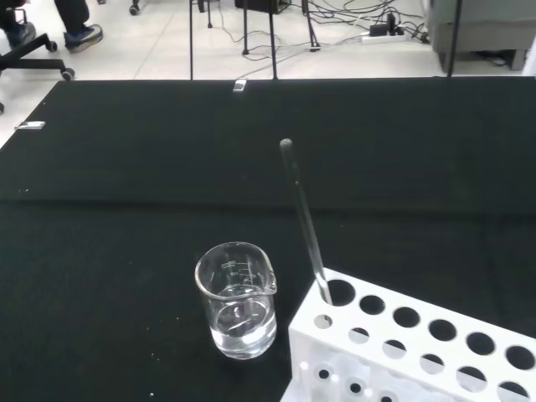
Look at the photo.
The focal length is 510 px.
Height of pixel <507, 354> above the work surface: 78 mm
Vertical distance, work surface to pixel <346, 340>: 88 mm
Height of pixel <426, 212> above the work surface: 0 mm
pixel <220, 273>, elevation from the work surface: 67 mm
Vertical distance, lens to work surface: 441 mm
